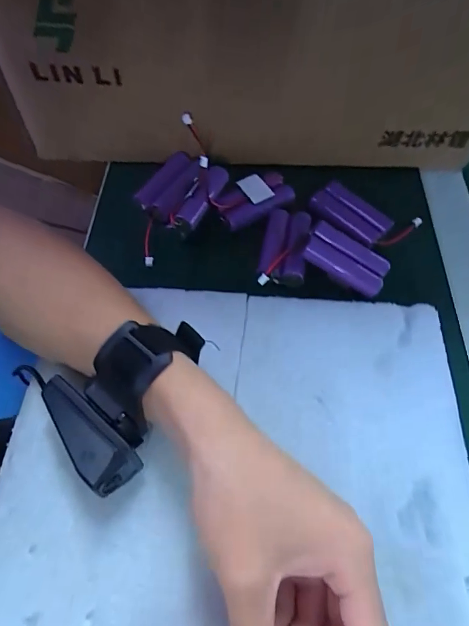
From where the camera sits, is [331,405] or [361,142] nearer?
[331,405]

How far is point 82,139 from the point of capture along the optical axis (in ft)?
1.20

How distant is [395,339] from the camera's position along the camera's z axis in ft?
1.00

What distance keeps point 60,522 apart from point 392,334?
246 mm

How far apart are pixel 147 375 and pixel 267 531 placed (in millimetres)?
94

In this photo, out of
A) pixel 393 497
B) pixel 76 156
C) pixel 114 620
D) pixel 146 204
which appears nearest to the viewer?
pixel 114 620

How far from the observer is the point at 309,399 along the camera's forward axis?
0.899ft

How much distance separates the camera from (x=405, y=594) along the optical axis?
22.7 cm

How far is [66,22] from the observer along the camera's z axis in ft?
0.92

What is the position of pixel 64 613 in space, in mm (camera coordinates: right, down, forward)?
(-87, 153, 214)

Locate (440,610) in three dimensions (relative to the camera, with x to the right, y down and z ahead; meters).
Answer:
(0.109, 0.157, 0.222)

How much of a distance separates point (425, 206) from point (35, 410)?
35.2 centimetres

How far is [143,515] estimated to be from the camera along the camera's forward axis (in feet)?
0.79

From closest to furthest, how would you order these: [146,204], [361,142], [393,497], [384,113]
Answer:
[393,497] → [146,204] → [384,113] → [361,142]

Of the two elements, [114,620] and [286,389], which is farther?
[286,389]

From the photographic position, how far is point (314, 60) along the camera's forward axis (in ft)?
1.16

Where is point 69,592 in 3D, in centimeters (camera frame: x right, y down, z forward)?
(-8.6, 14.6, 21.8)

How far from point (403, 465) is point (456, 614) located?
2.99 inches

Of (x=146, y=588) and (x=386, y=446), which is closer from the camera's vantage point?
(x=146, y=588)

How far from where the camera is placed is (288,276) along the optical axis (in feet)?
1.06

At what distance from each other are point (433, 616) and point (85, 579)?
0.605 feet

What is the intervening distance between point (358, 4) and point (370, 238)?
15.6cm

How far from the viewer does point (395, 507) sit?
0.25m
